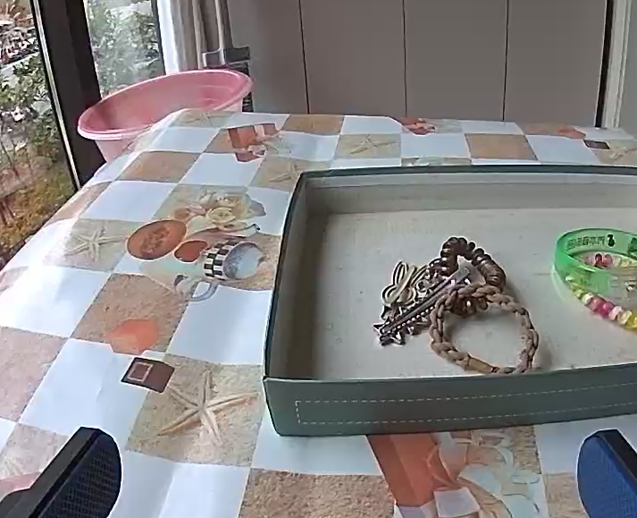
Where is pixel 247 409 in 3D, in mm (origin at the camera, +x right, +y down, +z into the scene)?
(-34, 72, 257)

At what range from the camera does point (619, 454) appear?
91 mm

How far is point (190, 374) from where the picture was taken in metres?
0.277

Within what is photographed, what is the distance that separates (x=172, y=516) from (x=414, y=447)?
0.108 m

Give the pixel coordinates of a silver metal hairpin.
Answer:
(409, 307)

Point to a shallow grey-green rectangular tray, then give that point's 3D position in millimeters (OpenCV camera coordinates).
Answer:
[531,399], at (91, 60, 219)

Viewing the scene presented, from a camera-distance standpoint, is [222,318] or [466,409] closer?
[466,409]

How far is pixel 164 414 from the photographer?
25.4 centimetres

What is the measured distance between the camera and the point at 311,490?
21.7cm

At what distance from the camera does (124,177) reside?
18.43 inches

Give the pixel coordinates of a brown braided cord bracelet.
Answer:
[484,329]

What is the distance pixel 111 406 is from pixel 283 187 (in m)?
0.250

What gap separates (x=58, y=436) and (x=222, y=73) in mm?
1128

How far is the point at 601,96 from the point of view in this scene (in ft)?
4.637

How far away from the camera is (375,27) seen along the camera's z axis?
143.3 cm

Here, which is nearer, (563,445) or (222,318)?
(563,445)

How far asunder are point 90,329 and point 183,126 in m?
0.328

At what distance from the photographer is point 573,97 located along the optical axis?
1.434 metres

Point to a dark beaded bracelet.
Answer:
(467,264)

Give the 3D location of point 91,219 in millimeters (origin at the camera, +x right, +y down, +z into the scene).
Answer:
(-179, -32, 410)

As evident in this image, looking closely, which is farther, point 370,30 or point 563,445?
point 370,30
